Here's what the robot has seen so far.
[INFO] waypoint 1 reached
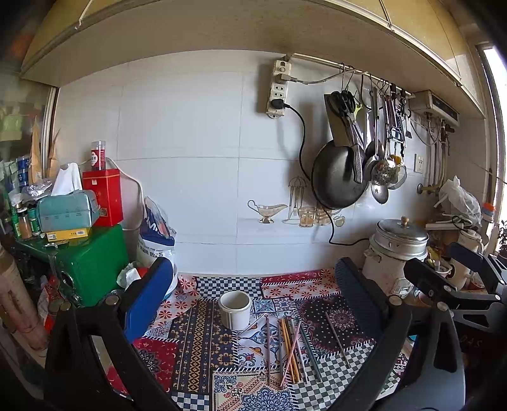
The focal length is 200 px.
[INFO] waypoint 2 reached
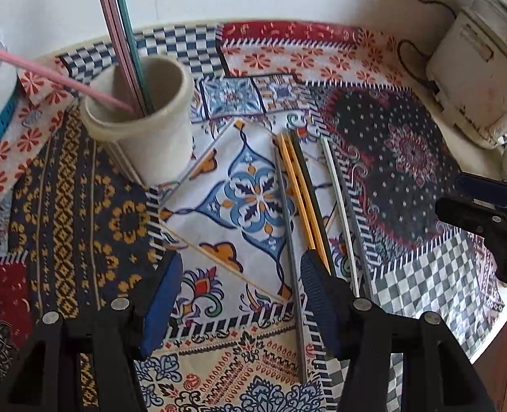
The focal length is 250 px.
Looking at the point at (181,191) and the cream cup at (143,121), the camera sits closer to the cream cup at (143,121).
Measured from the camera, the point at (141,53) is 11.3 inches away.
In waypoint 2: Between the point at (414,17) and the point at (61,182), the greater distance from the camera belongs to the point at (414,17).
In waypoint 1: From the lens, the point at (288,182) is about 24.8 inches away.
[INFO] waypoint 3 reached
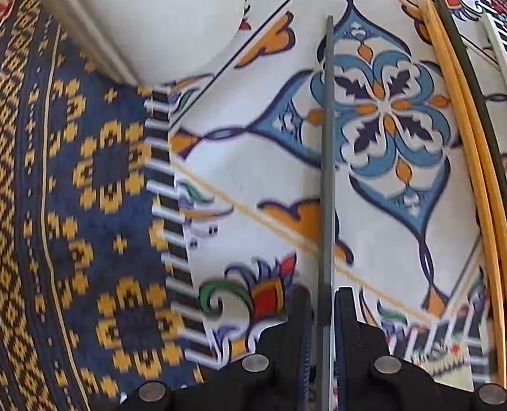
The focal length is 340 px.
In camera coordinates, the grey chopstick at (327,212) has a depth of 5.2 inches.
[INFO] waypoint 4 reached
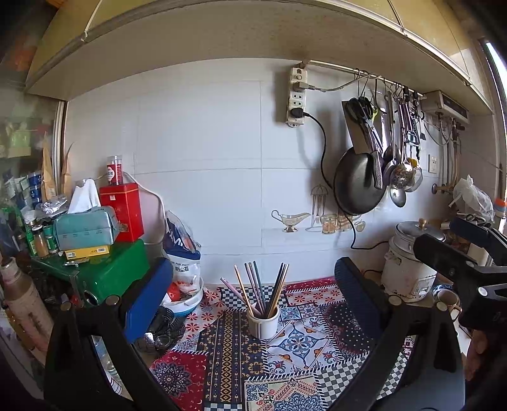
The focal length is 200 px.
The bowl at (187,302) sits 19.5 inches from the camera.
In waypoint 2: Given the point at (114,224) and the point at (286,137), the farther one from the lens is the point at (286,137).
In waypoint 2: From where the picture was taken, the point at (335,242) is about 9.2 inches away.
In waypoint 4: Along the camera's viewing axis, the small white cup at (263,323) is 17.3 inches out.
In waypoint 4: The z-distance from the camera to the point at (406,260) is 19.4 inches.
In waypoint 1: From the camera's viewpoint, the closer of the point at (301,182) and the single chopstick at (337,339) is the single chopstick at (337,339).
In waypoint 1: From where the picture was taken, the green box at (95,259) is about 15.6 inches away.
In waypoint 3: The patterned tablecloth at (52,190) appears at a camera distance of 5.5 inches.
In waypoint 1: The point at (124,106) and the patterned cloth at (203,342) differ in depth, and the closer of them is the patterned cloth at (203,342).
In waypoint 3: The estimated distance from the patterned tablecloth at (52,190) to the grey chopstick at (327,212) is 5.0 inches.
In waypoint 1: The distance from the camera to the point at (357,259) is 28.9 inches.
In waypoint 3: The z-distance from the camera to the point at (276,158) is 5.4 inches.
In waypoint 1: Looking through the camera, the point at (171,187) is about 23.5 inches away.
